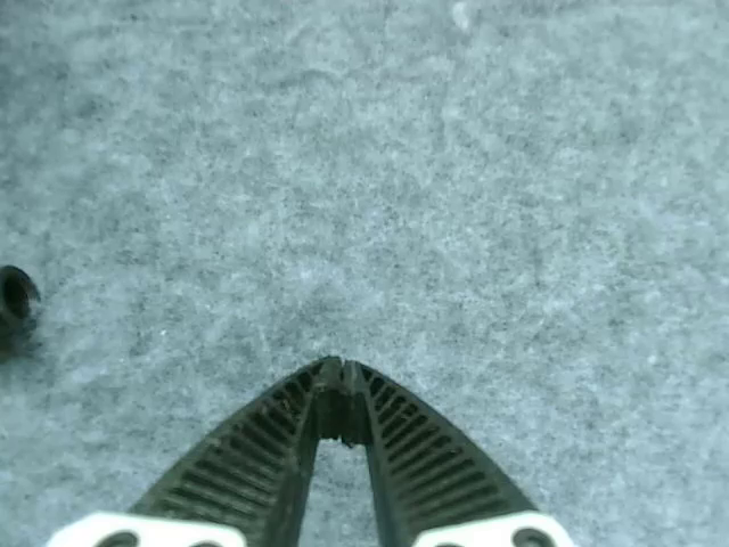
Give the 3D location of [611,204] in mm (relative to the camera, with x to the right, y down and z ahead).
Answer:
(65, -19, 144)

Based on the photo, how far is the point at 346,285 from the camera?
140 millimetres

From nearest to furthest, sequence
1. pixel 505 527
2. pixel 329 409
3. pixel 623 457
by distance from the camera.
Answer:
1. pixel 505 527
2. pixel 329 409
3. pixel 623 457

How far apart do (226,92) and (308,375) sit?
0.09 metres

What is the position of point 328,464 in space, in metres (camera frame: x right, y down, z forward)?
(-0.013, 0.049, 0.133)

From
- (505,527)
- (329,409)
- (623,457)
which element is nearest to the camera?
(505,527)

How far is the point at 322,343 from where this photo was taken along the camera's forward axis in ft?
0.45

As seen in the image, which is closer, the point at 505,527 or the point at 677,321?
the point at 505,527

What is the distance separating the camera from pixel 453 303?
0.459 feet

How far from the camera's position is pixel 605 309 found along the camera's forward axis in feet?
0.46

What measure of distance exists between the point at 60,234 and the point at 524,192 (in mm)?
129

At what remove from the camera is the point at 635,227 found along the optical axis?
14.3 centimetres

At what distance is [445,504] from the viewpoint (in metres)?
0.08

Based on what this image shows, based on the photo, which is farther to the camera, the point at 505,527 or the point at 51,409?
the point at 51,409

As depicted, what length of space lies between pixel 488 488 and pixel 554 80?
11.7 centimetres

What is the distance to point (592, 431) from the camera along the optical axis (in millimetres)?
134

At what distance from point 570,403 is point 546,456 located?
0.01 m

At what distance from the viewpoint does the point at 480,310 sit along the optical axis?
140 mm

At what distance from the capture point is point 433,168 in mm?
145

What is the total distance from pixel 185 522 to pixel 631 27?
0.554ft

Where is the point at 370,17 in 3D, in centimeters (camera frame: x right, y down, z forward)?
(-0.2, -7.6, 15.2)

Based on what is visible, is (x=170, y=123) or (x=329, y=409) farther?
(x=170, y=123)

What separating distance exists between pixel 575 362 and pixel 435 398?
0.127 feet
